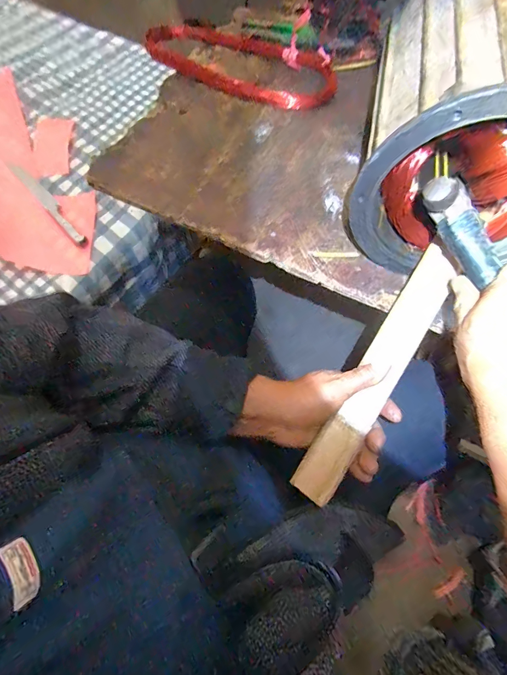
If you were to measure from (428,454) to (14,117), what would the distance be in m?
1.054

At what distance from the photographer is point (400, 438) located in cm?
44.7

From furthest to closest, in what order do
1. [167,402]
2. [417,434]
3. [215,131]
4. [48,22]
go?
[48,22], [215,131], [417,434], [167,402]

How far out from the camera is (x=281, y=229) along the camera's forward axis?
1.480 feet

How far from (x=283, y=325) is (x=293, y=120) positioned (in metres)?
0.589

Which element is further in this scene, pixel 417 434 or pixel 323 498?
pixel 417 434

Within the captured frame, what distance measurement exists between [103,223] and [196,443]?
56.4cm

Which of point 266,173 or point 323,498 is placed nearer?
point 323,498

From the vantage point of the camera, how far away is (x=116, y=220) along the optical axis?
28.16 inches

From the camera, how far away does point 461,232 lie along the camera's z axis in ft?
1.016

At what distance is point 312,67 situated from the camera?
1.932 feet

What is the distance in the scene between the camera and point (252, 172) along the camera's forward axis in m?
0.487

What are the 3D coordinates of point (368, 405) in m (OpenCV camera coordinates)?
(0.123, 0.073, 0.369)

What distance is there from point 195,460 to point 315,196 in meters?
0.374

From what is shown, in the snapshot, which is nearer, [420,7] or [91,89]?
[420,7]

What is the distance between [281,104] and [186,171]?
21.0 cm

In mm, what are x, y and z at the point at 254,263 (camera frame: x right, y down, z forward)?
(2, -207, 970)

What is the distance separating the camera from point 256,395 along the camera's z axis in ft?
1.127

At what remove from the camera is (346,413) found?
37.2 cm

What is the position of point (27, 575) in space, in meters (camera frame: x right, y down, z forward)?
(-0.095, 0.100, 0.145)

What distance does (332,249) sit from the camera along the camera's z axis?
44.6cm

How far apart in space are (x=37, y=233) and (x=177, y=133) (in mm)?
352

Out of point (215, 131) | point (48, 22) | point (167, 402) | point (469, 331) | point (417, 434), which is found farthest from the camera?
point (48, 22)
